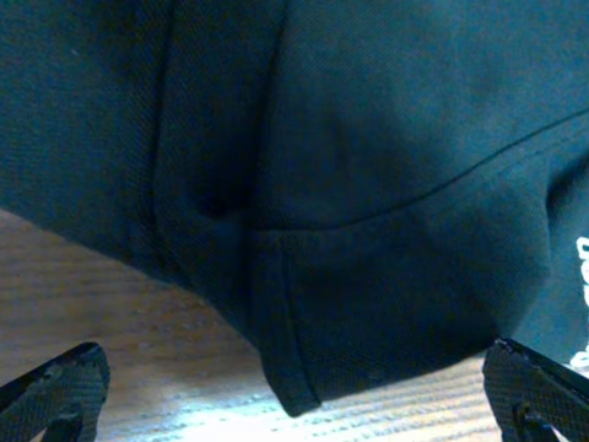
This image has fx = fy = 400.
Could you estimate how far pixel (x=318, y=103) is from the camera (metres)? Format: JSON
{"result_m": 0.111}

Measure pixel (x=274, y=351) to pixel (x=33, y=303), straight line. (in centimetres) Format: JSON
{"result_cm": 6.3}

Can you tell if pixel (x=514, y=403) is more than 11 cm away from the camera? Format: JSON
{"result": false}

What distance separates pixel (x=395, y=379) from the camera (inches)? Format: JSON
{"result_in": 4.3}

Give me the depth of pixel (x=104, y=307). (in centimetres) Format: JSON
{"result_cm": 10.5}

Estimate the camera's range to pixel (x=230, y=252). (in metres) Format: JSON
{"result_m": 0.103}

